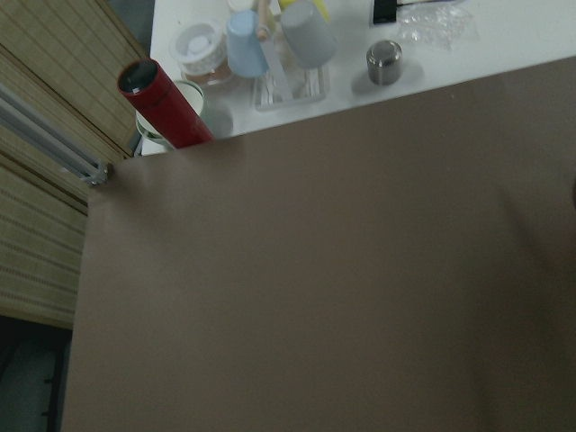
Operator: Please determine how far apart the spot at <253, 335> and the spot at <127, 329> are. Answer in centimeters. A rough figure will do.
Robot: approx 17 centimeters
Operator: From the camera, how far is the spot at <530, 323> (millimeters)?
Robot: Approximately 426 millimeters.
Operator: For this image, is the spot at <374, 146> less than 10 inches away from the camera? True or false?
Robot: false
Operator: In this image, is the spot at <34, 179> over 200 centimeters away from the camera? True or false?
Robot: false
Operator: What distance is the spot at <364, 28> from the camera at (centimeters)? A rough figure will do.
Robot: It's 77 centimeters away.
